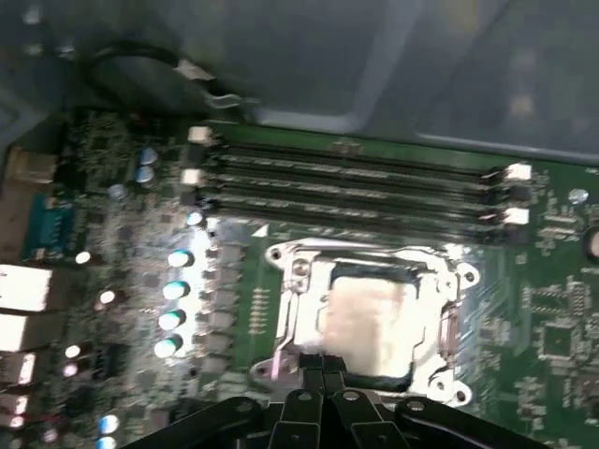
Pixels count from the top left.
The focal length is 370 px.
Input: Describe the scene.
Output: A green circuit board is seen from above, with a processor in a silver frame and a row of long dark slots beside it. Capacitors and connectors fill the left side, and a grey panel runs along the top. Dark gripper fingers reach in from the bottom edge.
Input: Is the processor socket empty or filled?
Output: The processor socket is filled.
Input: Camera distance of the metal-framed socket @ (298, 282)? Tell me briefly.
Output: Somewhere near 0.176 m.
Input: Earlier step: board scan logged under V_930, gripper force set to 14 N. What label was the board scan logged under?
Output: V_930
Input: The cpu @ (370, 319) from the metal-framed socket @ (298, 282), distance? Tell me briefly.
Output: It comes to 0.038 m.
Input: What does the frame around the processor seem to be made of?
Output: It seems to be made of shiny metal.
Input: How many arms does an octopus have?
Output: An octopus has eight arms.
